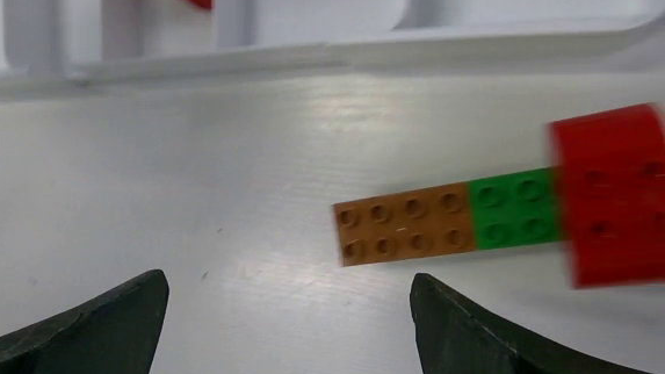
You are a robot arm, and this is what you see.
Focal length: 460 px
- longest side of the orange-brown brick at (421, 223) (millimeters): 62
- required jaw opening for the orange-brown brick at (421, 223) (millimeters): 30
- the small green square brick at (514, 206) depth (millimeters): 190
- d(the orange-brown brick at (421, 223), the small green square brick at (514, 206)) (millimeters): 39
